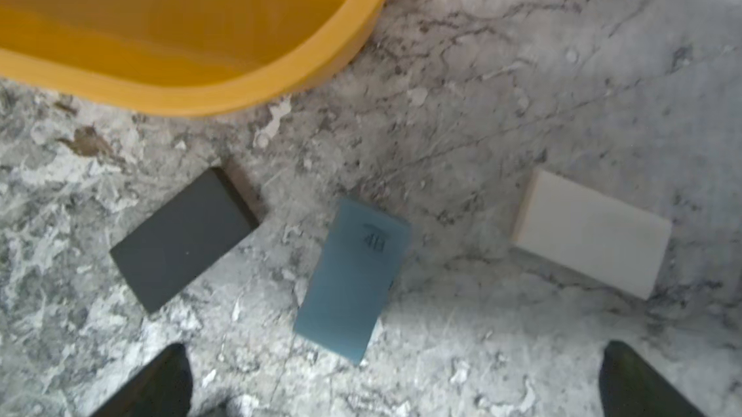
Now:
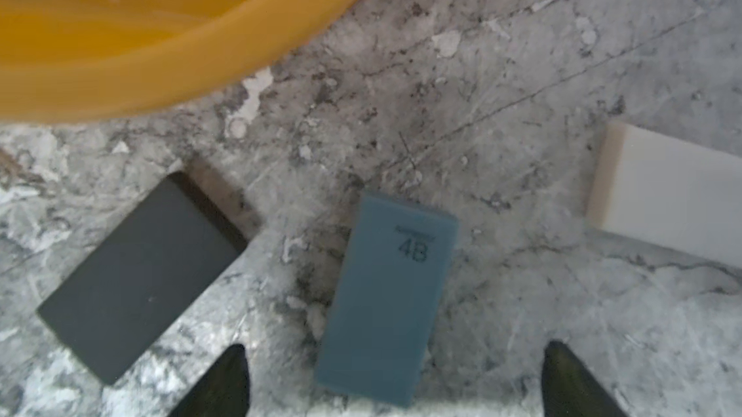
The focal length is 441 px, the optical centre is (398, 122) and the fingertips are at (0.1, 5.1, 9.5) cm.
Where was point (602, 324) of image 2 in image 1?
[519, 325]
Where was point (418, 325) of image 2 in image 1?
[371, 302]
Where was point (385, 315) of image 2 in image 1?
[349, 289]
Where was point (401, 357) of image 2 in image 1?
[356, 326]
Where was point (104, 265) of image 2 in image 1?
[156, 228]
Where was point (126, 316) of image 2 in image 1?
[167, 267]
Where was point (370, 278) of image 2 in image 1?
[340, 261]
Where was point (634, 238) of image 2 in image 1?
[543, 257]
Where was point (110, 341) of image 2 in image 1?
[154, 284]
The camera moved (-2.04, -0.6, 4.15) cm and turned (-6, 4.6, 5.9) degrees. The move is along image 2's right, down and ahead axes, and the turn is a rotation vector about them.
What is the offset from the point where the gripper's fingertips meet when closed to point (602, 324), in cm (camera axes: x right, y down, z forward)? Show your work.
Match in image 1: (519, 325)
Lens distortion: small
Corrected for the turn = (519, 325) rotated by (6, -4.6, -5.9) degrees = (494, 257)
Disparity in x = 494 - 602 = -108 px
Pixels from centre = 494 - 398 = 96 px
Depth = (focal length * move right - pixels from centre * move ahead) / disparity = (441 * (-2.04) - 96 * 4.15) / (-108) = (-899.64 - 398.4) / (-108) = -1298.04 / (-108) = 12.0 cm
Right of the camera ~ 5.6 cm
Down from the camera ~ 5.1 cm
Offset = (right, down, depth) - fingertips = (5.6, 5.1, 12.0) - (0.1, 5.1, 9.5) = (5.5, 0.0, 2.5) cm
Between the fingers? no
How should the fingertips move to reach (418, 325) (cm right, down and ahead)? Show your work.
Match in image 1: (371, 302)
Lens distortion: small
Corrected for the turn = (371, 302) rotated by (6, -4.6, -5.9) degrees = (353, 255)
Disparity in y = 255 - 325 = -70 px
Pixels from centre = 255 - 122 = 133 px
Depth = (focal length * move down - pixels from centre * move ahead) / disparity = (441 * (-0.6) - 133 * 4.15) / (-70) = (-264.6 - 551.95) / (-70) = -816.55 / (-70) = 11.7 cm
Right of the camera ~ 0.5 cm
Down from the camera ~ 5.0 cm
Offset = (right, down, depth) - fingertips = (0.5, 5.0, 11.7) - (0.1, 5.1, 9.5) = (0.4, -0.1, 2.2) cm
Between the fingers? no
